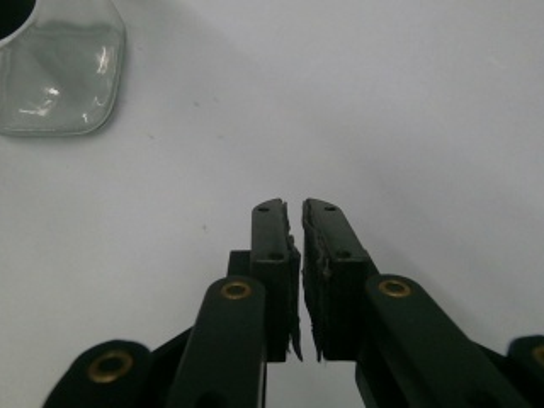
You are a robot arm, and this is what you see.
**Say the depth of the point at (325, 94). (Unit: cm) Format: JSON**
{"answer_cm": 18.2}

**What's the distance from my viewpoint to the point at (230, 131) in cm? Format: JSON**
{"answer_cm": 17.7}

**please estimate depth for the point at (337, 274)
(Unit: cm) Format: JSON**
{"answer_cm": 7.3}

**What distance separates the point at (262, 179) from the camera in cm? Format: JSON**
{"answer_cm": 17.0}

